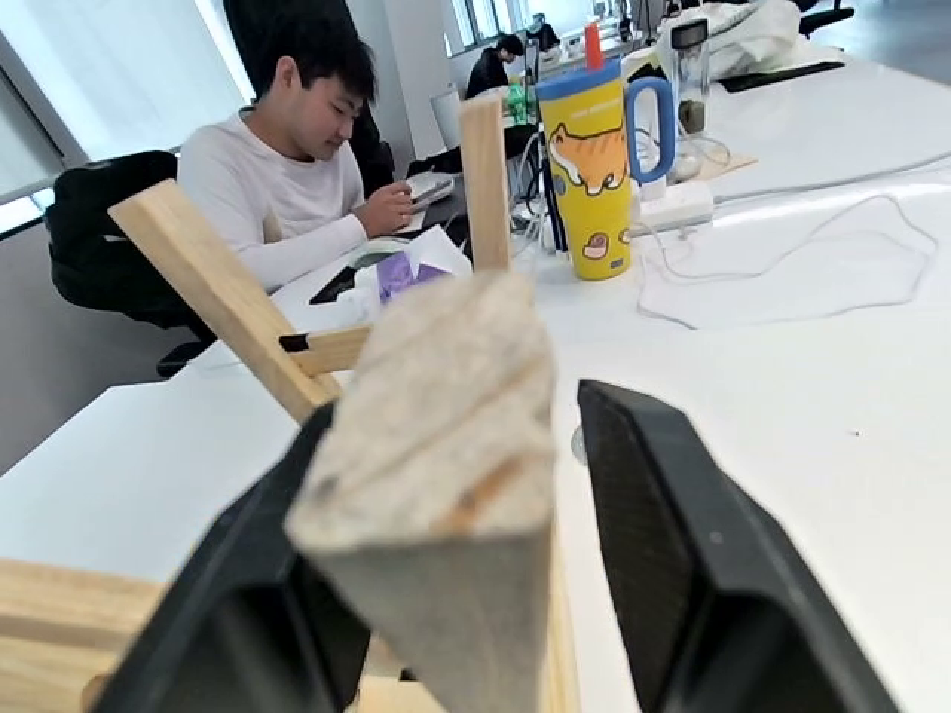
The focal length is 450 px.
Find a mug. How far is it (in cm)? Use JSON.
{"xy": [593, 165], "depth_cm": 46.3}
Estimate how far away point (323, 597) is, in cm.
6.1
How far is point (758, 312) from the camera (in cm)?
40.5
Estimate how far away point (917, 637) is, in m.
0.194
